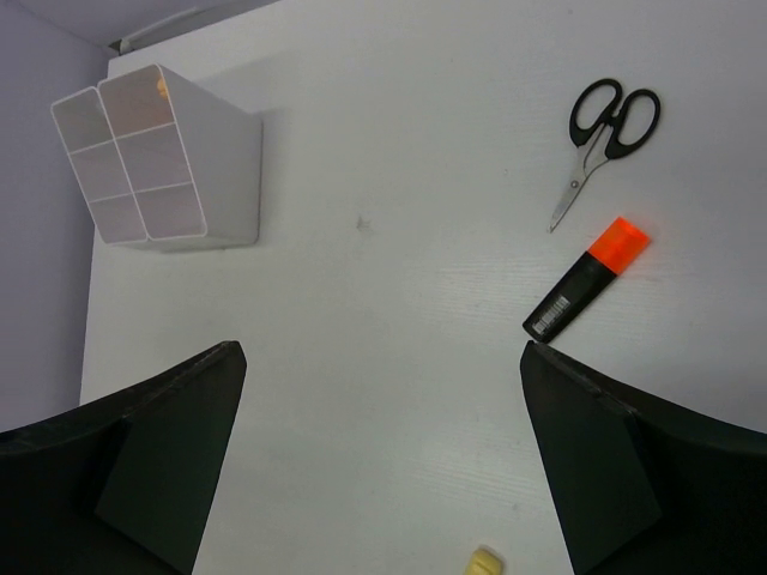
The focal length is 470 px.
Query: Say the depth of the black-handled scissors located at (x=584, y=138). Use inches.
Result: Roughly 13.7 in
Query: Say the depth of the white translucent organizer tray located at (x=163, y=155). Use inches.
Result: Roughly 20.3 in
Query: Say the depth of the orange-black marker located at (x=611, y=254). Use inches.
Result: Roughly 12.7 in
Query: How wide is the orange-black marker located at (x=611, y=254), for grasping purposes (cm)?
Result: Roughly 2.5 cm
